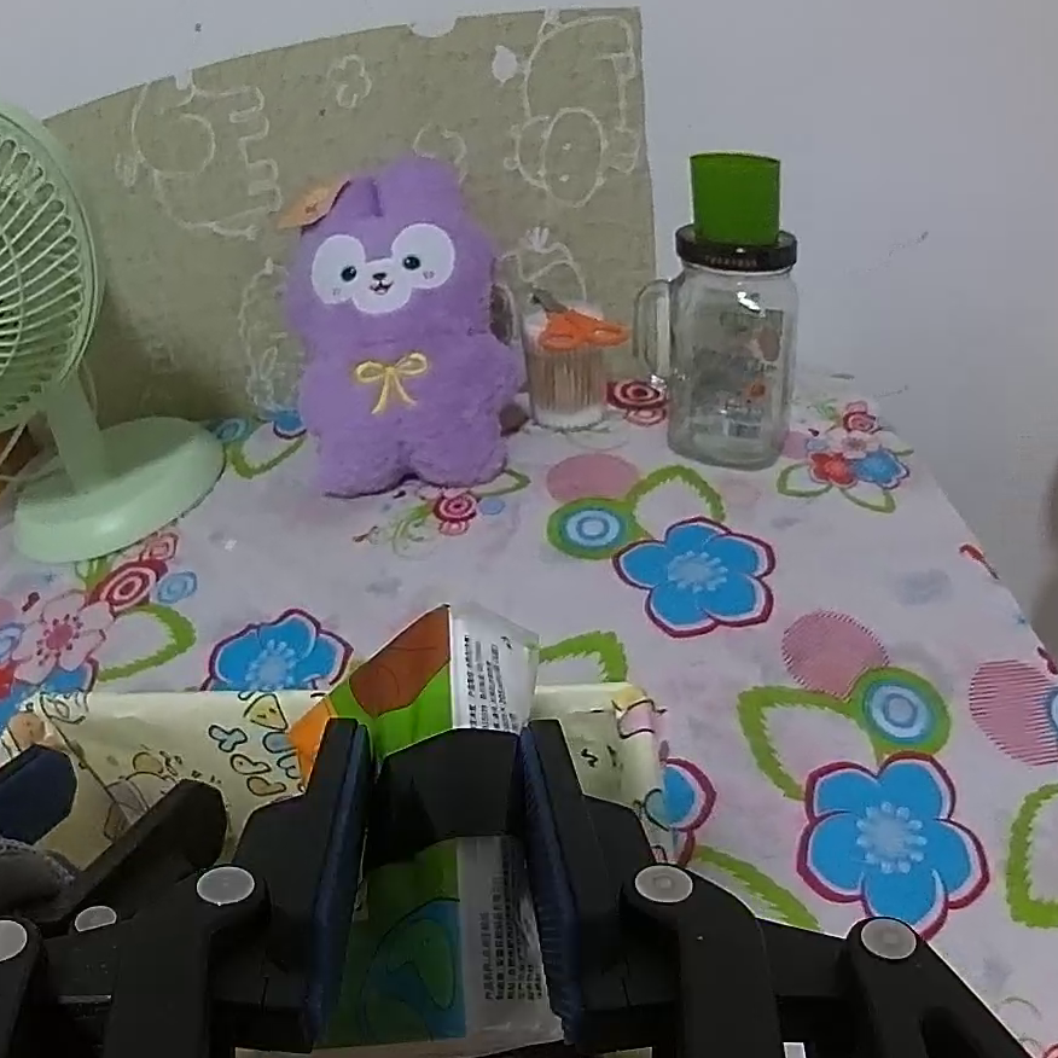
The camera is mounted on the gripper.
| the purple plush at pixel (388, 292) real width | 0.117 m |
